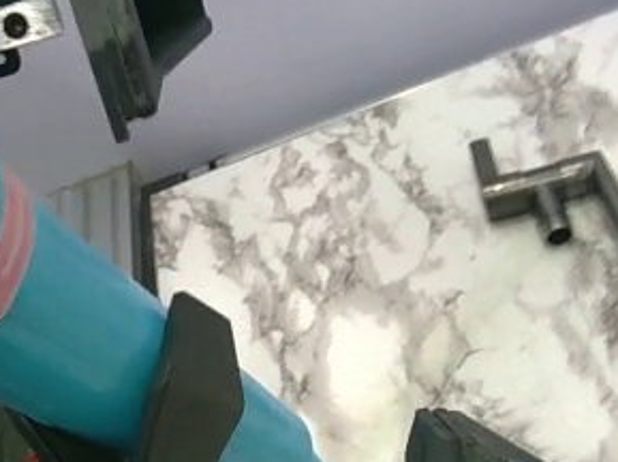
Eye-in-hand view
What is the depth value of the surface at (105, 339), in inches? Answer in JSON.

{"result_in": 6}

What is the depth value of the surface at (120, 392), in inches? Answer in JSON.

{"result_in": 6}

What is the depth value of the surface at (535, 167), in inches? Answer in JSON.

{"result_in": 26}

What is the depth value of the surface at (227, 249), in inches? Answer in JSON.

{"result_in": 27}

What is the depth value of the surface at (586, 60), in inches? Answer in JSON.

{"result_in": 29}

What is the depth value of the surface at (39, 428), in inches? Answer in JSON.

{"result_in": 6}

